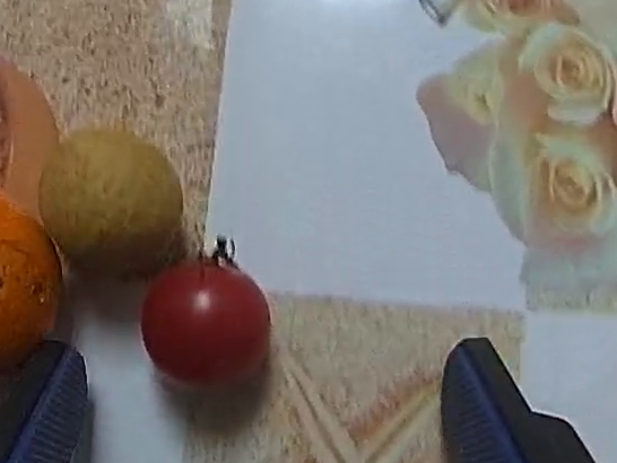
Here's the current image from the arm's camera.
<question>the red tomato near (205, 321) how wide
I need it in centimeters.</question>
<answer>2.2 cm</answer>
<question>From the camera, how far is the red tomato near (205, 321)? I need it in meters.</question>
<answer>0.111 m</answer>
